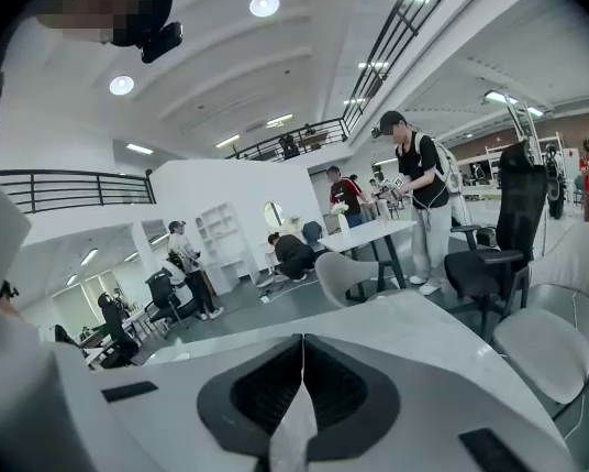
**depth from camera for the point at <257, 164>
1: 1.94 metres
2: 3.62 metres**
2

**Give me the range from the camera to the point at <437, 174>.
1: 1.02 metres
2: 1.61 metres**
1

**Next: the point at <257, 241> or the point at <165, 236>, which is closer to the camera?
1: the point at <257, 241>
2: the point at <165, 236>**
1

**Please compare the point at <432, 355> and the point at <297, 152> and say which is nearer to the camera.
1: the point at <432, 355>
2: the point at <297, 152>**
1

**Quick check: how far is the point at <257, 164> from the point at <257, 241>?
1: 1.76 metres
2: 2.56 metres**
1

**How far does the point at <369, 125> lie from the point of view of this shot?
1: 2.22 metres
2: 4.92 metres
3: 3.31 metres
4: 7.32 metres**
3

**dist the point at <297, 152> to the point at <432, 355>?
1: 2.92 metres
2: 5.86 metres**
2

